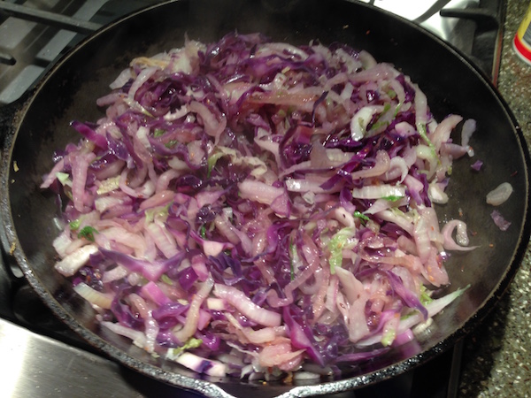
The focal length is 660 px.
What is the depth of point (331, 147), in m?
0.392
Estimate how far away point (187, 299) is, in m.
0.363
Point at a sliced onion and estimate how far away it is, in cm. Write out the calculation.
Pixel: (94, 295)
Edge pixels: (74, 286), (111, 303)
Size in the image = sqrt((111 - 74)**2 + (303 - 286)**2) = 41 px
Physical size ~ 2.2 cm
Distance from the camera = focal length * physical size / size in the image = 660 * 2.2 / 41 = 35.4 cm
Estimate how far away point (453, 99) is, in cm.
41.7
